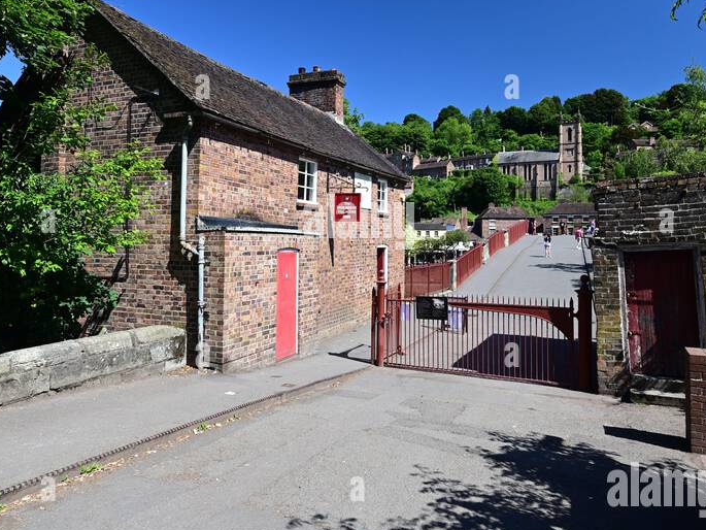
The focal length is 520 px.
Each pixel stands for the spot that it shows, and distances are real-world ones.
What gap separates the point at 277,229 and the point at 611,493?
30.5 feet

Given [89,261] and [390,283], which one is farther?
[390,283]

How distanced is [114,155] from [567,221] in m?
60.6

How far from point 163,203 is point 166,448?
6.06 meters

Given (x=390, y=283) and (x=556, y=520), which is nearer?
(x=556, y=520)

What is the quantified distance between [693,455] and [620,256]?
3638 millimetres

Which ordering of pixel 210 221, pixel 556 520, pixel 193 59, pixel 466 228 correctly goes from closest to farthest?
pixel 556 520
pixel 210 221
pixel 193 59
pixel 466 228

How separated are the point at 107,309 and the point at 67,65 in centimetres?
528

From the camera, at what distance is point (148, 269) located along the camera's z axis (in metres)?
11.4

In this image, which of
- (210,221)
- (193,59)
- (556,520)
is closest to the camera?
(556,520)

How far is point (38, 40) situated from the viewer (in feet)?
29.9

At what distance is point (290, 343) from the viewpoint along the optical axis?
12648mm

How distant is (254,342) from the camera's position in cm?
1129

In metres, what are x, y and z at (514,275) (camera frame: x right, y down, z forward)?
(8.46, 0.57, 27.44)

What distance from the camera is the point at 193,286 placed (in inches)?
425

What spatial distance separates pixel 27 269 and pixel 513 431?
28.6 ft

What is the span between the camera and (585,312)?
9615 millimetres

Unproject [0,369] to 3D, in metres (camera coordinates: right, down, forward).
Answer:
(-5.10, 1.51, 7.62)

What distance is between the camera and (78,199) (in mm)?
8939

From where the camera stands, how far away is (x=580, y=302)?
9796mm

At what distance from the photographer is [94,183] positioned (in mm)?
9325

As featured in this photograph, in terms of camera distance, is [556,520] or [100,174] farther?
[100,174]

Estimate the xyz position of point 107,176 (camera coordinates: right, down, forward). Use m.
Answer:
(-4.60, -1.65, 9.88)
